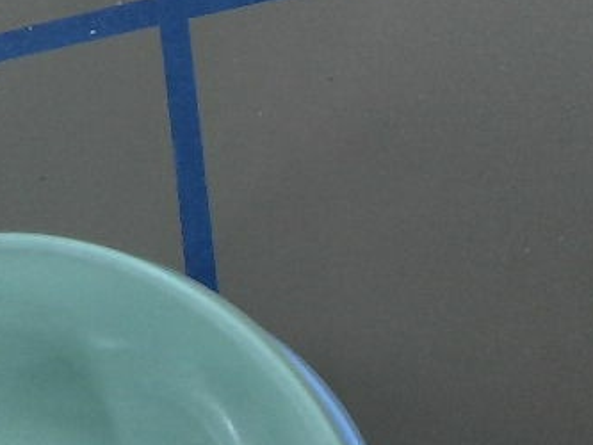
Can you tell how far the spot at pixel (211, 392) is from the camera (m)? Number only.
0.207

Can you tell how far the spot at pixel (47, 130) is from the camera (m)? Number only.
0.272

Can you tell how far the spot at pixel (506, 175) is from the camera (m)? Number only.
0.234

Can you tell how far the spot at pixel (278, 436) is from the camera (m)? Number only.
0.203

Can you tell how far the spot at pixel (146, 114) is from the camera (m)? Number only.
0.263

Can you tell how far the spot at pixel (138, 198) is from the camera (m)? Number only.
0.262

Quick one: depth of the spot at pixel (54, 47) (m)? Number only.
0.273

